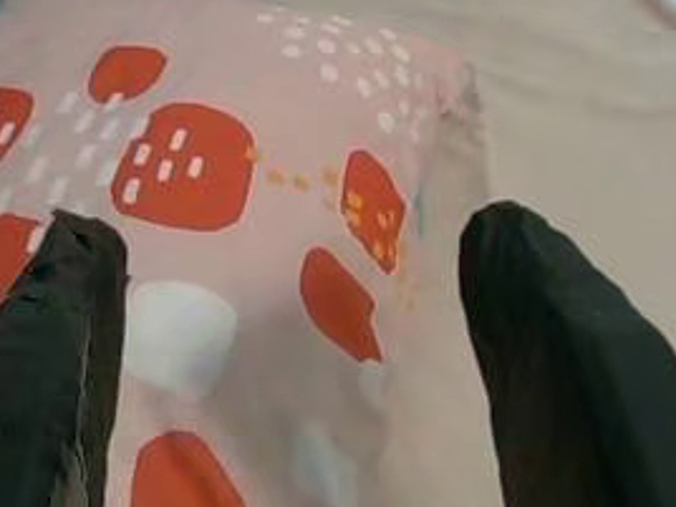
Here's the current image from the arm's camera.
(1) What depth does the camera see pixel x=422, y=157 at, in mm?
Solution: around 636 mm
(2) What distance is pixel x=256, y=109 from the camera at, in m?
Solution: around 0.54 m
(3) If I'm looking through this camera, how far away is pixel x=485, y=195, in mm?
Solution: around 682 mm
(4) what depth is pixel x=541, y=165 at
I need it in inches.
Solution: around 28 in
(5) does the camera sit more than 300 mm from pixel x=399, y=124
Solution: yep
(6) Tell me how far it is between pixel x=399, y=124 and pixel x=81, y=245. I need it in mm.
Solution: around 519 mm
